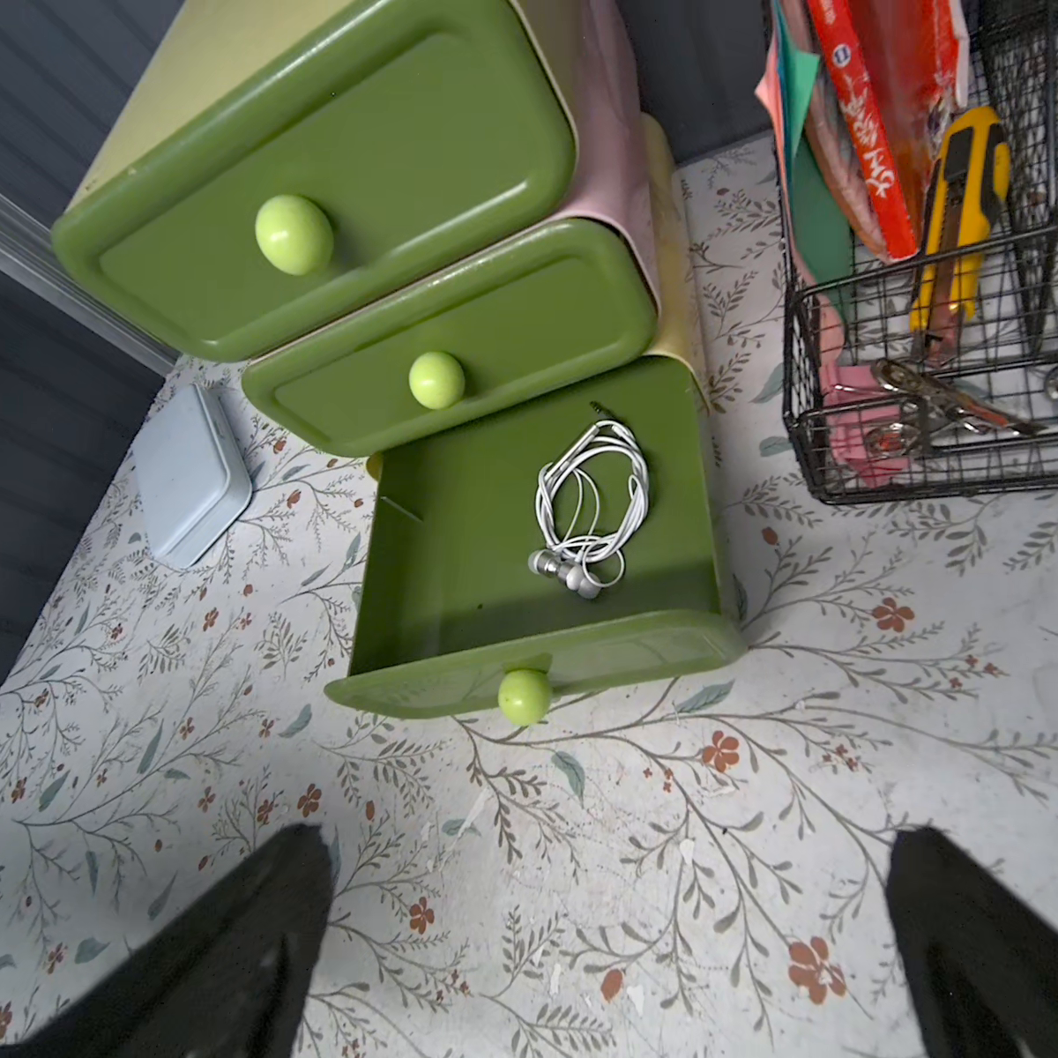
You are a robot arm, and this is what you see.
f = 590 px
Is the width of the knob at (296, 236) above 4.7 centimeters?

No.

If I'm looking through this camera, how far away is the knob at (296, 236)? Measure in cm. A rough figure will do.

It's 20 centimeters away.

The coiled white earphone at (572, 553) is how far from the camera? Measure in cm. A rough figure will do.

32 centimeters.

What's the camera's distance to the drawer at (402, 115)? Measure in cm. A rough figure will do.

Maybe 18 centimeters.

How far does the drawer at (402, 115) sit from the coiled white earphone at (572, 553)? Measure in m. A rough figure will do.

The distance is about 0.20 meters.

